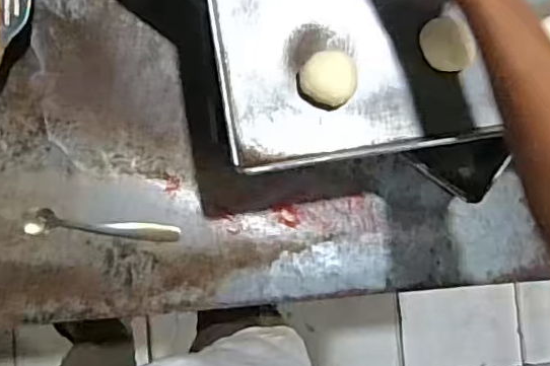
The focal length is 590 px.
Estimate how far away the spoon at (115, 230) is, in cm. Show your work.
Opposite edges: (24, 221), (180, 229)
Actual size across the view ≈ 17.4 cm
Size in the image = √((180 − 24)² + (229 − 221)²) = 156 px
Depth = focal length × actual size ÷ size in the image = 590 × 17.4 ÷ 156 = 65.8 cm
